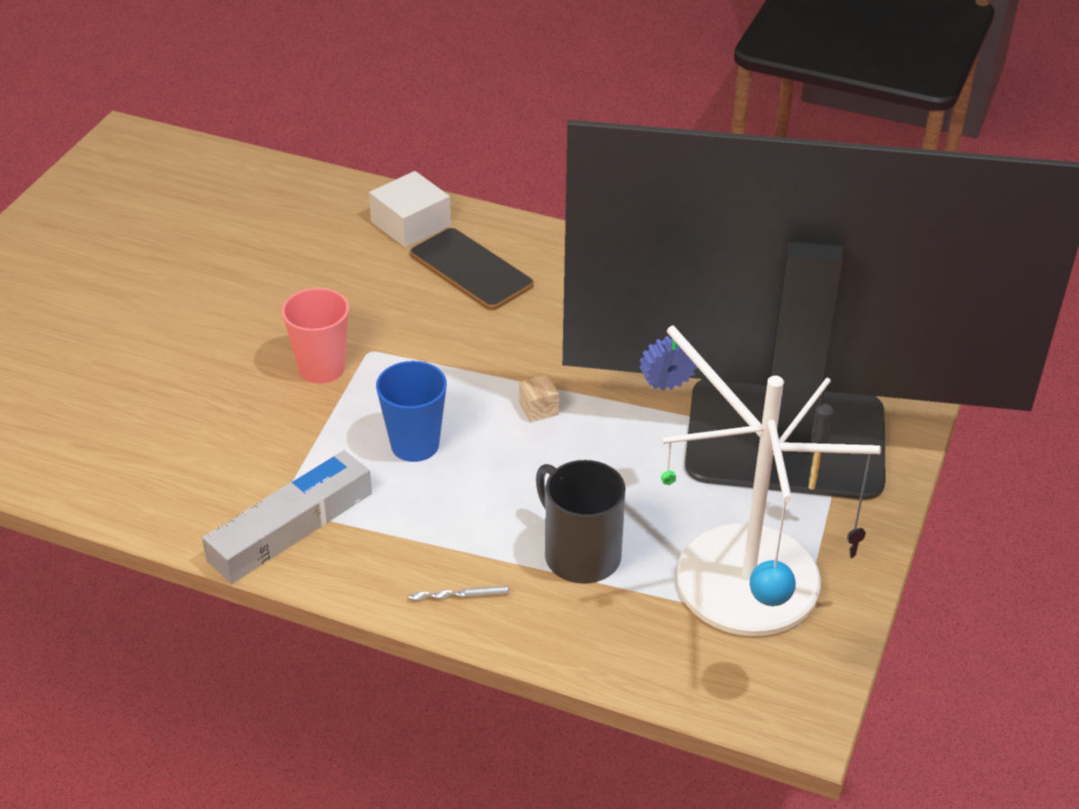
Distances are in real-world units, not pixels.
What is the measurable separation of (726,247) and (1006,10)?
2.192 metres

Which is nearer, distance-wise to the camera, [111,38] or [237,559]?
[237,559]

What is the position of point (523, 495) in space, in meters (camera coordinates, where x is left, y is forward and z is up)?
(0.017, 1.795, -0.099)

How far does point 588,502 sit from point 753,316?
263 millimetres

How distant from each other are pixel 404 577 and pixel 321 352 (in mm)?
318

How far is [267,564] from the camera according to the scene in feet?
5.642

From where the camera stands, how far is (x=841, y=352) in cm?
176.2

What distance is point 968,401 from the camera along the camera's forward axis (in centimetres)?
178.2

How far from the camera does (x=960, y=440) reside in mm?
3072

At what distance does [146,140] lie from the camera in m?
2.296

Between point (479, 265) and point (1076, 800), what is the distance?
49.19 inches

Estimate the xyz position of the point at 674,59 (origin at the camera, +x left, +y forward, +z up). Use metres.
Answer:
(-0.333, 4.060, 0.850)

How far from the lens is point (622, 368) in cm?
182.1

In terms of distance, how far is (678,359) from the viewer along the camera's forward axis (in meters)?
1.653

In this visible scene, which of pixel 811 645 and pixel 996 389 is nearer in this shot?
pixel 811 645

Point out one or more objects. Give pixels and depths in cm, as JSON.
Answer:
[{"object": "phone", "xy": [471, 269], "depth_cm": 207.5}, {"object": "cup", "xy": [413, 408], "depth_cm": 176.1}]

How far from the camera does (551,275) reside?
2080 mm

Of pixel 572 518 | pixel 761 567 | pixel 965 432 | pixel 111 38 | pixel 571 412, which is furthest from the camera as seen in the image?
pixel 111 38
